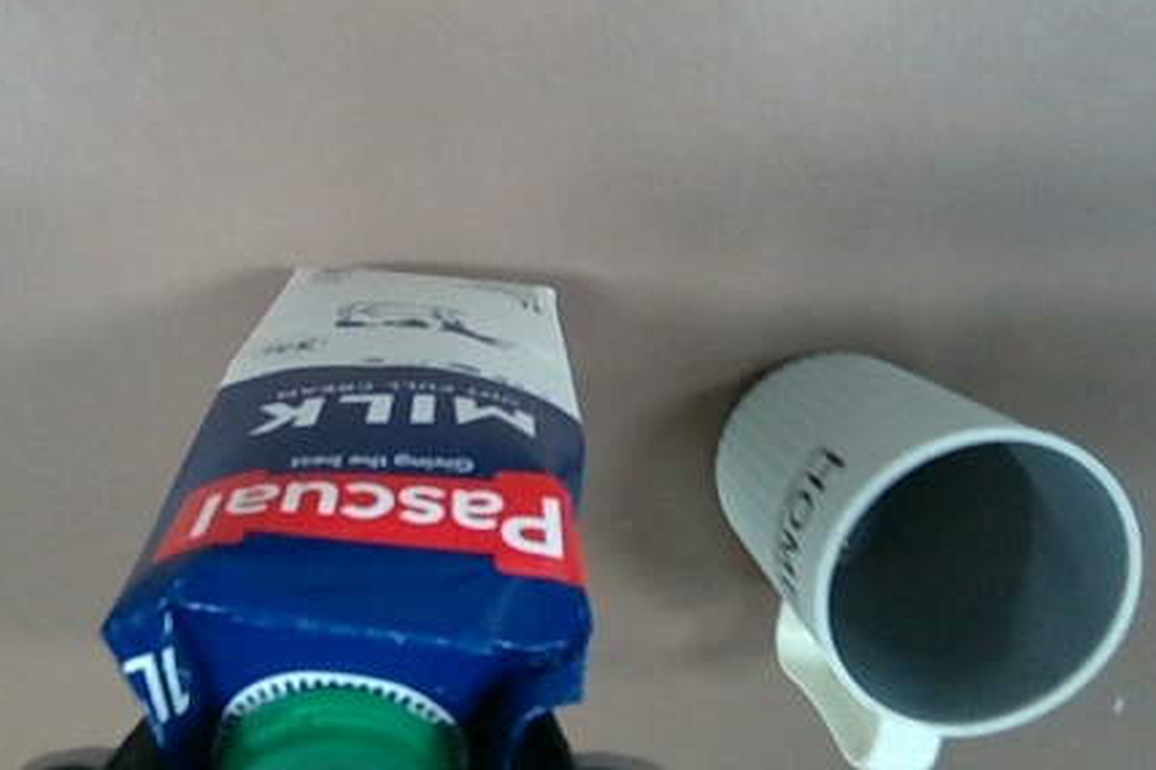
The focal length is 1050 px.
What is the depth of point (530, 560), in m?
0.137
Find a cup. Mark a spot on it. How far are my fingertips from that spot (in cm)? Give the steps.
Where the fingertips would meet: pixel (358, 745), depth ~ 16.4 cm
Cup: pixel (946, 547), depth ~ 32.1 cm
Forward = object depth - fingertip depth = 32.1 - 16.4 = 15.7 cm
Right of the fingertips ~ 17.1 cm
Down from the fingertips ~ -0.1 cm
Distance = sqrt(forward**2 + right**2 + down**2) = sqrt(15.7**2 + 17.1**2 + (-0.1)**2) = 23.2 cm
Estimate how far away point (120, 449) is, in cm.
34.3
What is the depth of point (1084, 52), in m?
0.319
